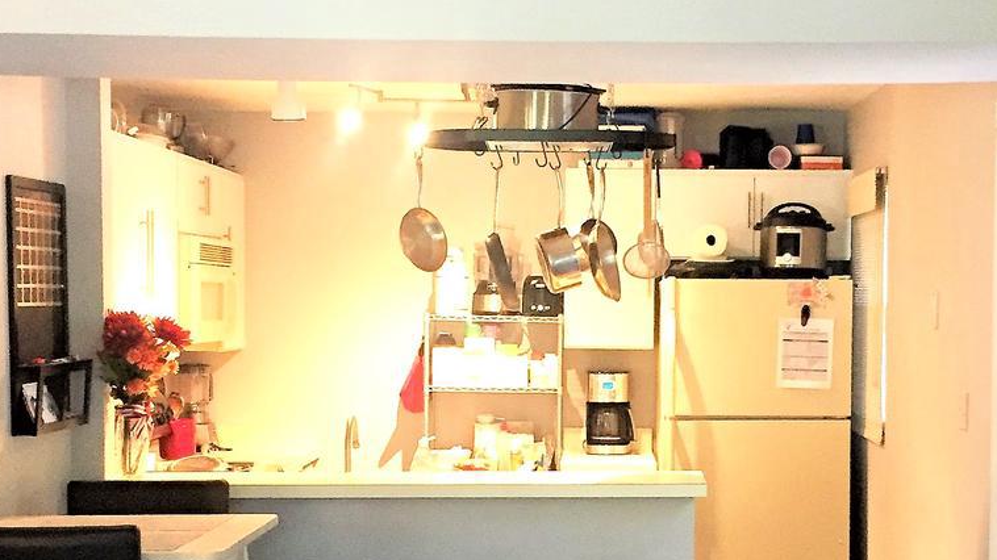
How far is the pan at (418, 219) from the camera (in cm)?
561.7
